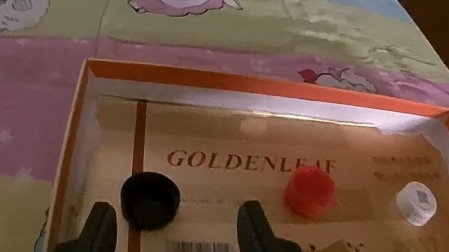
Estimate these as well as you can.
A tool is carried from the white cap at (415, 201) straight over to the black cap at (149, 193). Does it head right or left in the picture?
(A) right
(B) left
(B)
Suppose the image is mirrored so that its top and bottom trade places. Is the white cap at (415, 201) then on the left or right side?
(A) right
(B) left
(A)
